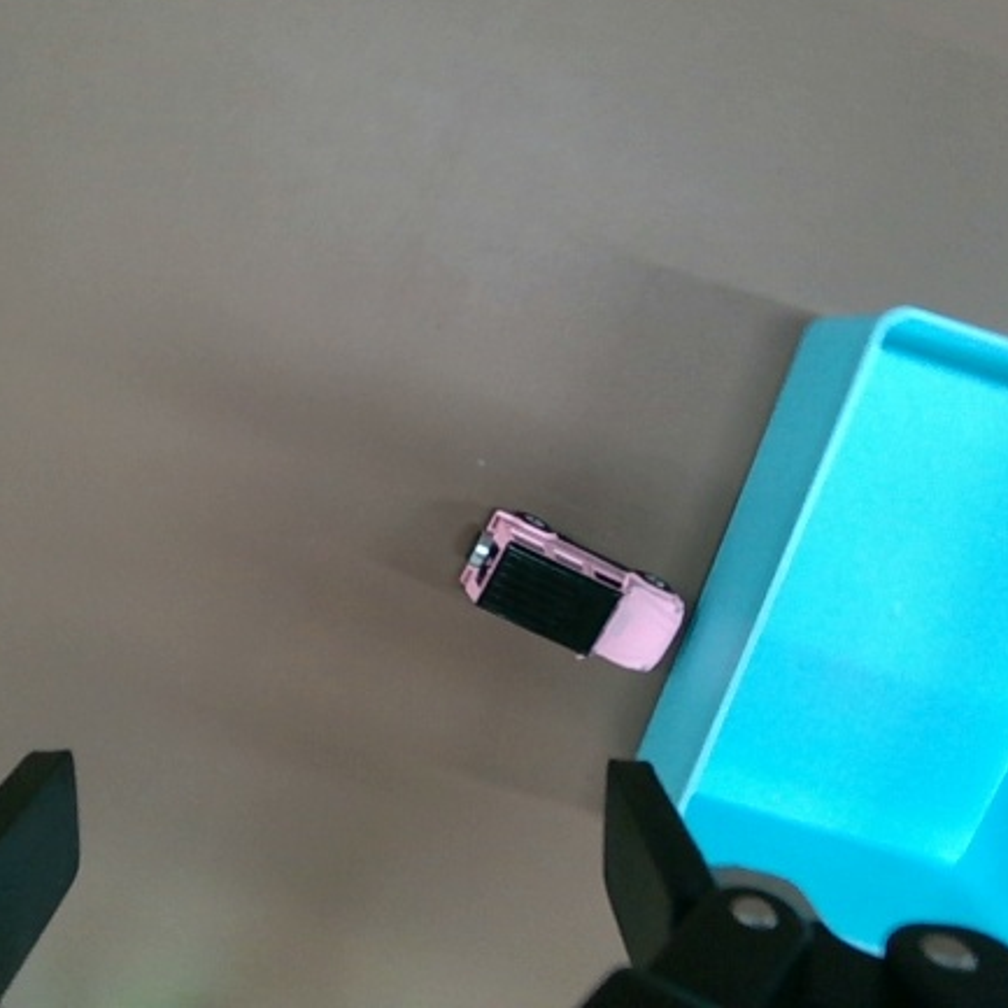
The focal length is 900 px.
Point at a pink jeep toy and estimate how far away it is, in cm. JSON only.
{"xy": [618, 613], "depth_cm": 49.4}
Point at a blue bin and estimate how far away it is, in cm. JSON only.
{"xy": [902, 715], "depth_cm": 54.7}
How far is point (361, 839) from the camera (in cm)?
58.4
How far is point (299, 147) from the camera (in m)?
0.499
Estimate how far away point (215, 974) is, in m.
0.610
